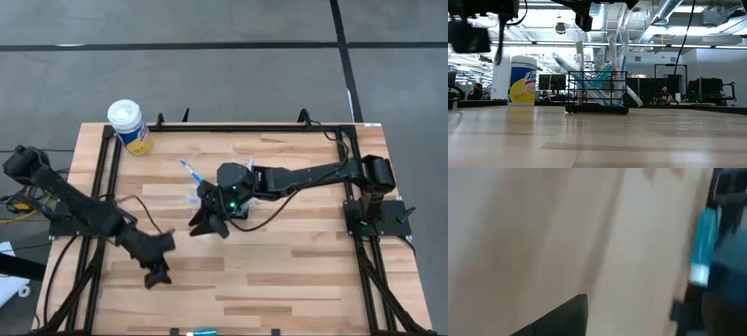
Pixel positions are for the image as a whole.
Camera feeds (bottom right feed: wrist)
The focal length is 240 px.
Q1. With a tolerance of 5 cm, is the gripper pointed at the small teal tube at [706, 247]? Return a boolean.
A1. False

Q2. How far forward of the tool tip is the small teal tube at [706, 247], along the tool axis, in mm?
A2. 194

